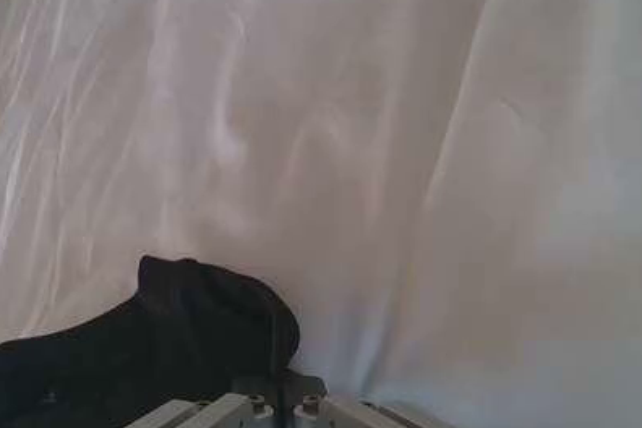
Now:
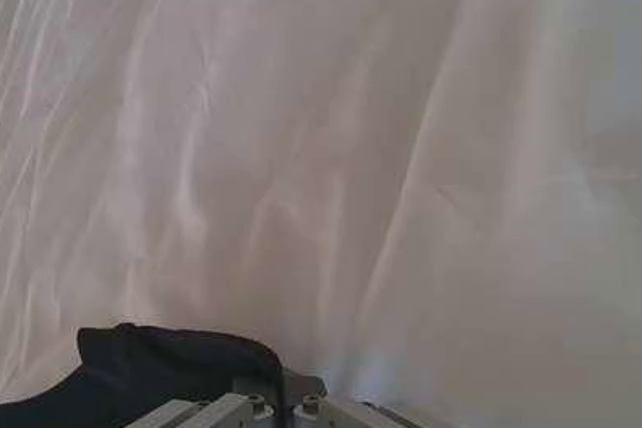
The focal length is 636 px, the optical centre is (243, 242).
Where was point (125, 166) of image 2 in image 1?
[157, 102]
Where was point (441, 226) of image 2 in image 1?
[500, 134]
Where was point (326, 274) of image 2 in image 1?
[373, 193]
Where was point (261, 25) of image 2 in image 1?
out of view
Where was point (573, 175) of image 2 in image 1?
out of view
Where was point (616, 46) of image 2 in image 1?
out of view
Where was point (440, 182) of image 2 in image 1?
[498, 89]
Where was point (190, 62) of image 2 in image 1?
out of view
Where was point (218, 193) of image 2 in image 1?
[255, 121]
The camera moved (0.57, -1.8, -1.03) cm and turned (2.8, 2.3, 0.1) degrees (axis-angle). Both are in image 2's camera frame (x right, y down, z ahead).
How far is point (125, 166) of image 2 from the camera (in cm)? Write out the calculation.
Match in image 1: (157, 102)
Lens distortion: small
Corrected for the turn = (157, 102) rotated by (-2.8, -2.3, -0.1) degrees = (132, 134)
Disparity in y = 134 - 166 = -32 px
Pixels from centre = 134 - 242 = -108 px
Depth = (focal length × move down - pixels from centre × move ahead) / disparity = (636 × (-1.8) - (-108) × (-1.03)) / (-32) = (-1144.8 - 111.24) / (-32) = -1256.04 / (-32) = 39.3 cm
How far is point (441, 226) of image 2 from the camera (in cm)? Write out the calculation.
Match in image 1: (500, 134)
Lens distortion: small
Corrected for the turn = (500, 134) rotated by (-2.8, -2.3, -0.1) degrees = (469, 167)
Disparity in y = 167 - 226 = -59 px
Pixels from centre = 167 - 242 = -75 px
Depth = (focal length × move down - pixels from centre × move ahead) / disparity = (636 × (-1.8) - (-75) × (-1.03)) / (-59) = (-1144.8 - 77.25) / (-59) = -1222.05 / (-59) = 20.7 cm
